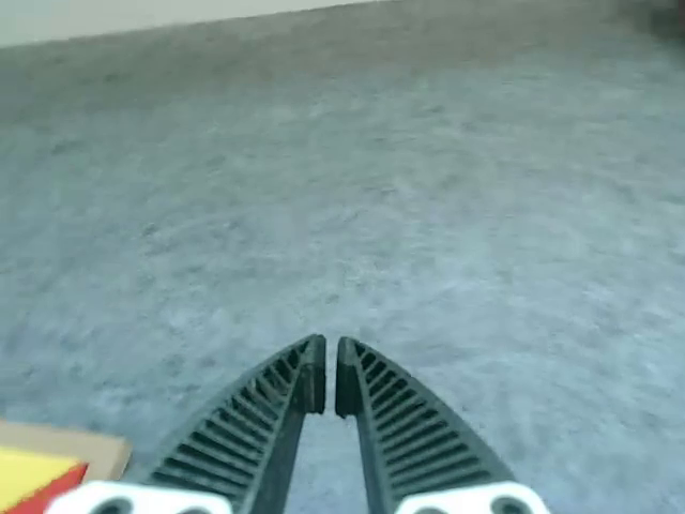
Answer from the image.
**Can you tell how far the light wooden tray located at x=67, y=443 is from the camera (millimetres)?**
180

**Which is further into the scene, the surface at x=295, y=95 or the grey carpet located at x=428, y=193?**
surface at x=295, y=95

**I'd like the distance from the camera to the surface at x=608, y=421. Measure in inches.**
7.2

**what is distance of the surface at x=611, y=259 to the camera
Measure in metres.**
0.225

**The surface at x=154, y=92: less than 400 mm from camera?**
Yes

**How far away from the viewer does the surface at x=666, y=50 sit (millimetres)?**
317

